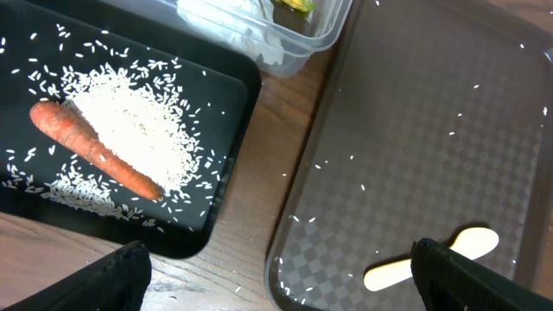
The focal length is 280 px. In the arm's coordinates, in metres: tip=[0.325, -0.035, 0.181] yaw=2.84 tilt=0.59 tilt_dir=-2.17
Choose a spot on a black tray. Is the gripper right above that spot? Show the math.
Black tray: at (227, 87)
Going straight down, the gripper lands at: (240, 209)
Error right in the image: about -0.016 m
Error up in the image: about 0.123 m
Image right, in the arm's axes = (cos(yaw), sin(yaw)) = (cos(2.84), sin(2.84)) = (-0.955, 0.297)
Image up, in the arm's axes = (-sin(yaw), cos(yaw)) = (-0.297, -0.955)
Move = error right * image right + error up * image up = -0.016 * (-0.955, 0.297) + 0.123 * (-0.297, -0.955) = (-0.021, -0.122) m
Target = tip + move = (0.325, -0.035) + (-0.021, -0.122) = (0.304, -0.157) m
Length of the move = sqrt((-0.021)^2 + (-0.122)^2) = 0.124 m
Lined up (within 0.02 m)? 0.124 >= 0.02, so no
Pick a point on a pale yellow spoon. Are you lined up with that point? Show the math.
Pale yellow spoon: at (477, 240)
Going straight down, the gripper lands at: (240, 209)
Error right in the image: about 0.263 m
Error up in the image: about -0.035 m
Image right, in the arm's axes = (cos(yaw), sin(yaw)) = (cos(2.84), sin(2.84)) = (-0.955, 0.297)
Image up, in the arm's axes = (-sin(yaw), cos(yaw)) = (-0.297, -0.955)
Move = error right * image right + error up * image up = 0.263 * (-0.955, 0.297) + (-0.035) * (-0.297, -0.955) = (-0.241, 0.112) m
Target = tip + move = (0.325, -0.035) + (-0.241, 0.112) = (0.084, 0.077) m
Length of the move = sqrt((-0.241)^2 + 0.112^2) = 0.266 m
Lined up (within 0.02 m)? 0.266 >= 0.02, so no
